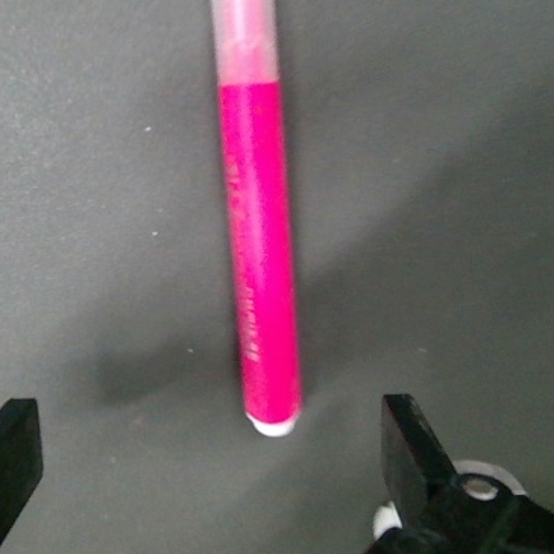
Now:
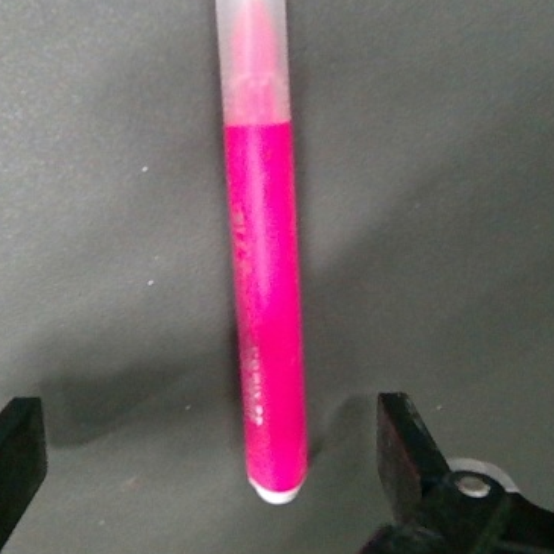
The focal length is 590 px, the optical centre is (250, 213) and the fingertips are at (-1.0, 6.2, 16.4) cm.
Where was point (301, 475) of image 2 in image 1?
[295, 410]
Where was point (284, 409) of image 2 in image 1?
[278, 346]
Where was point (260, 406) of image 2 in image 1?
[255, 344]
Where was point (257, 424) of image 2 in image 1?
[253, 360]
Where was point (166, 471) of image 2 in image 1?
[172, 414]
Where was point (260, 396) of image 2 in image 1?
[255, 335]
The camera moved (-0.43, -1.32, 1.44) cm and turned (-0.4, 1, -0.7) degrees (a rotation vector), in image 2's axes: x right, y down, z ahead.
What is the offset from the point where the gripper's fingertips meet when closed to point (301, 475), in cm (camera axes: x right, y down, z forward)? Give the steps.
In image 1: (295, 410)
Lens distortion: small
With the camera's turn undone = (295, 410) rotated by (0.4, -1, 0.7) degrees = (282, 406)
Disparity in y = 406 − 475 = -69 px
Pixels from centre = 406 − 213 = 193 px
Depth = (focal length × move down − pixels from centre × move ahead) ÷ disparity = (590 × (-1.32) − 193 × 1.44) ÷ (-69) = (-778.8 − 277.92) ÷ (-69) = -1056.72 ÷ (-69) = 15.3 cm
Right of the camera = (x − centre x) × depth ÷ focal length = (301 − 250) × 15.3 ÷ 590 = 1.3 cm
Down from the camera = (y − centre y) × depth ÷ focal length = (475 − 213) × 15.3 ÷ 590 = 6.8 cm
Offset = (right, down, depth) − fingertips = (1.3, 6.8, 15.3) − (-1.0, 6.2, 16.4) = (2.3, 0.6, -1.1) cm
Between the fingers? maybe
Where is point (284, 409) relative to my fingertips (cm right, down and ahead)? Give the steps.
In image 1: (278, 346)
Lens distortion: small
With the camera's turn undone = (278, 346) rotated by (0.4, -1, 0.7) degrees = (266, 342)
Disparity in y = 342 − 409 = -67 px
Pixels from centre = 342 − 213 = 129 px
Depth = (focal length × move down − pixels from centre × move ahead) ÷ disparity = (590 × (-1.32) − 129 × 1.44) ÷ (-67) = (-778.8 − 185.76) ÷ (-67) = -964.56 ÷ (-67) = 14.4 cm
Right of the camera = (x − centre x) × depth ÷ focal length = (284 − 250) × 14.4 ÷ 590 = 0.8 cm
Down from the camera = (y − centre y) × depth ÷ focal length = (409 − 213) × 14.4 ÷ 590 = 4.8 cm
Offset = (right, down, depth) − fingertips = (0.8, 4.8, 14.4) − (-1.0, 6.2, 16.4) = (1.8, -1.4, -2.0) cm
Between the fingers? maybe
